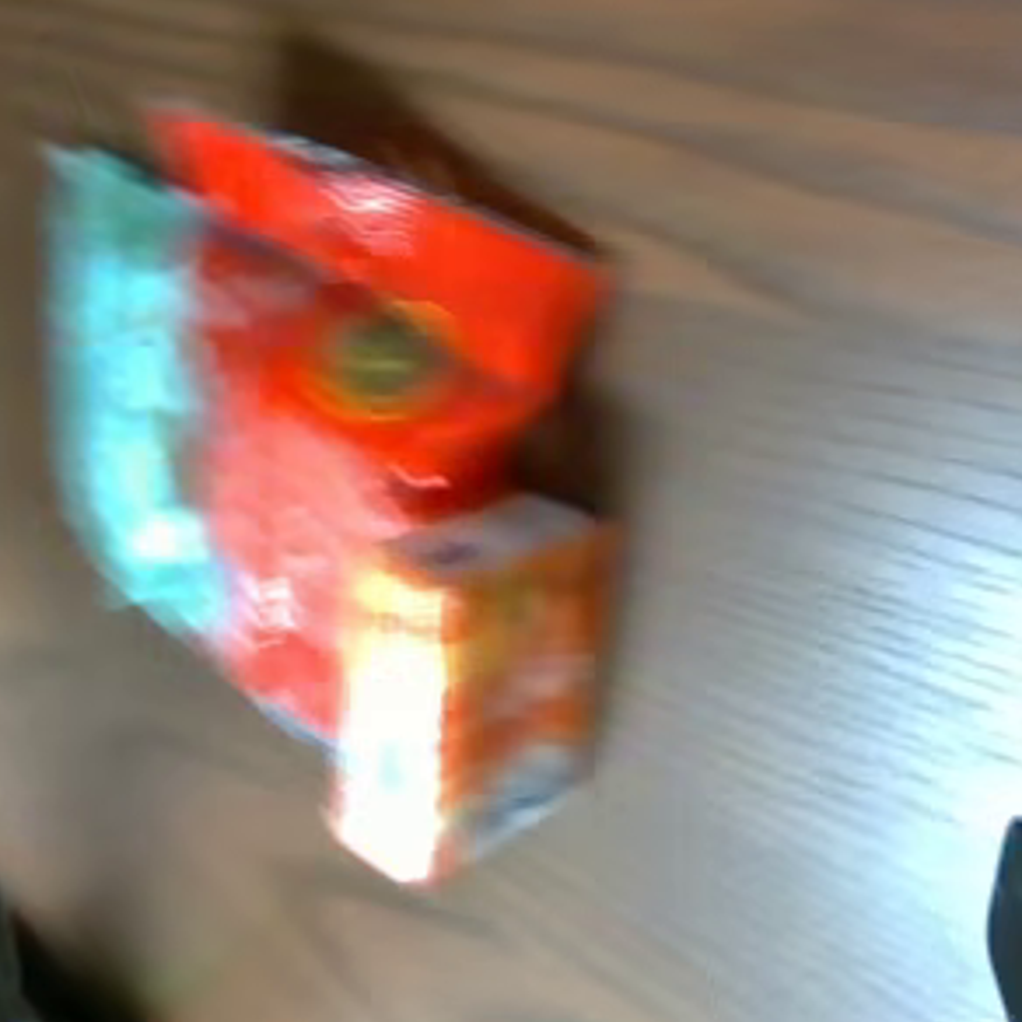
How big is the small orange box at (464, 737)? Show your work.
Physical size ≈ 7.8 cm
Opposite edges: (454, 867), (484, 508)
Apparent size = √((484 - 454)² + (867 - 508)²) = 360 px
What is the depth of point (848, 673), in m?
0.215
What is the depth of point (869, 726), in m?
0.215
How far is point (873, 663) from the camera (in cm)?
21.1
